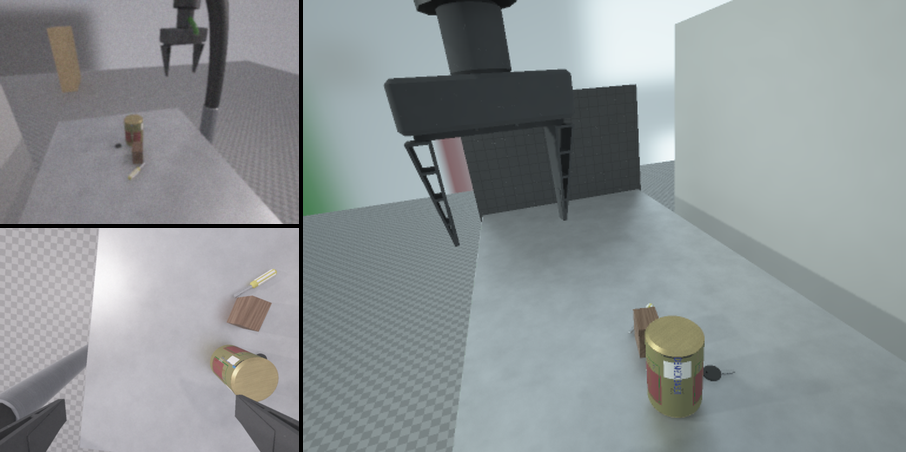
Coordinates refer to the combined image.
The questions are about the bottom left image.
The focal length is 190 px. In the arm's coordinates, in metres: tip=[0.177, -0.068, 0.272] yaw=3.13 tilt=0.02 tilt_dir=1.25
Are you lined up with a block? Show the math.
Block: at (249, 313)
Where the gripper would land: (149, 338)
Error right in the picture ≈ 0.173 m
Error up in the picture ≈ 0.049 m
Picture right, in the arm's axes = (cos(yaw), sin(yaw)) = (cos(3.13), sin(3.13)) = (-1.000, 0.012)
Picture up, in the arm's axes = (-sin(yaw), cos(yaw)) = (-0.012, -1.000)
Move = error right × picture right + error up × picture up = 0.173 × (-1.000, 0.012) + 0.049 × (-0.012, -1.000) = (-0.174, -0.047) m
Goal = tip + move = (0.177, -0.068) + (-0.174, -0.047) = (0.003, -0.115) m
Length of the move = √((-0.174)² + (-0.047)²) = 0.180 m
Lined up (within 0.02 m)? 0.180 ≥ 0.02, so no
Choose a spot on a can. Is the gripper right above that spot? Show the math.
Can: at (245, 372)
Where the gripper would land: (149, 338)
Error right in the picture ≈ 0.144 m
Error up in the picture ≈ -0.038 m
Picture right, in the arm's axes = (cos(yaw), sin(yaw)) = (cos(3.13), sin(3.13)) = (-1.000, 0.012)
Picture up, in the arm's axes = (-sin(yaw), cos(yaw)) = (-0.012, -1.000)
Move = error right × picture right + error up × picture up = 0.144 × (-1.000, 0.012) + (-0.038) × (-0.012, -1.000) = (-0.144, 0.040) m
Goal = tip + move = (0.177, -0.068) + (-0.144, 0.040) = (0.033, -0.028) m
Length of the move = √((-0.144)² + 0.040²) = 0.149 m
Lined up (within 0.02 m)? 0.149 ≥ 0.02, so no
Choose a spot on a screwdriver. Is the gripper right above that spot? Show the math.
Screwdriver: at (258, 281)
Where the gripper would land: (149, 338)
Error right in the picture ≈ 0.210 m
Error up in the picture ≈ 0.107 m
Picture right, in the arm's axes = (cos(yaw), sin(yaw)) = (cos(3.13), sin(3.13)) = (-1.000, 0.012)
Picture up, in the arm's axes = (-sin(yaw), cos(yaw)) = (-0.012, -1.000)
Move = error right × picture right + error up × picture up = 0.210 × (-1.000, 0.012) + 0.107 × (-0.012, -1.000) = (-0.211, -0.104) m
Goal = tip + move = (0.177, -0.068) + (-0.211, -0.104) = (-0.034, -0.172) m
Length of the move = √((-0.211)² + (-0.104)²) = 0.235 m
Lined up (within 0.02 m)? 0.235 ≥ 0.02, so no
